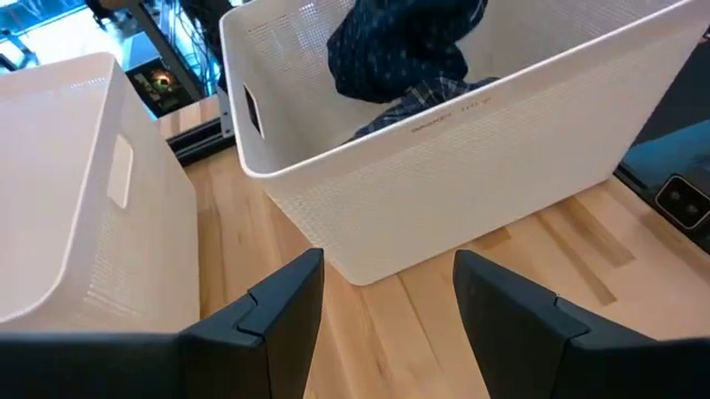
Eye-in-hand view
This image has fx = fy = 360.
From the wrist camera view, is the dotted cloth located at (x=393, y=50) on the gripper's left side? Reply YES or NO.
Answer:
NO.
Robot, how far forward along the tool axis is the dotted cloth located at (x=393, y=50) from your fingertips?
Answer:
29.2 centimetres.
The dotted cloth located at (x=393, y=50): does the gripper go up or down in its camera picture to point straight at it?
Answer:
Up.
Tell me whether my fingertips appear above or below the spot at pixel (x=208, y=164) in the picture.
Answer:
Below.
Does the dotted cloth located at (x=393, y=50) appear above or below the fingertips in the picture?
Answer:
Above.
